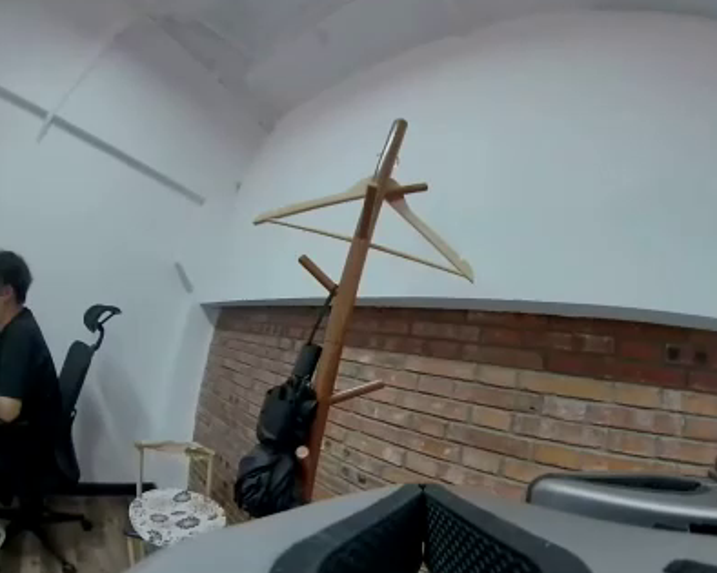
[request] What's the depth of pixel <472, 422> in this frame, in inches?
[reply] The camera is 25 inches from pixel <472, 422>.
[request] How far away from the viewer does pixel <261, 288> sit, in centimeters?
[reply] Depth: 133 centimeters.
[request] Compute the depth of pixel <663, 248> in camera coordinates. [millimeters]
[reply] Maybe 394 millimeters.
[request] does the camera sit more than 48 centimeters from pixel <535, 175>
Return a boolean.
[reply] true
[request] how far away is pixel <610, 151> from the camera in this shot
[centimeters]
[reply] Close to 56 centimeters.
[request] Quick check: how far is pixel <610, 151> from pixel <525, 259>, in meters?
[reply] It comes to 0.44 meters.
